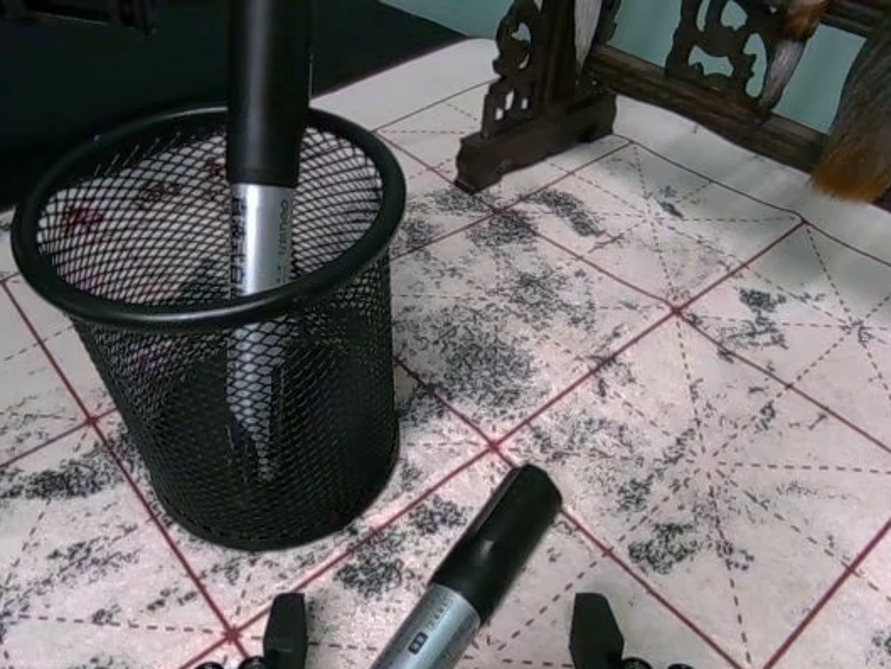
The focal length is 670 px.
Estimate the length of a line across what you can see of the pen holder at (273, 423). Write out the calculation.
Actual span ≈ 12.2 cm
Edges: (199, 536), (211, 109)
Span in the image = √((211 − 199)² + (536 − 109)²) = 427 px
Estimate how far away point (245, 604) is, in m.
0.186
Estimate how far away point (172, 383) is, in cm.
14.3
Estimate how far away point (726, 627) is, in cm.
18.0
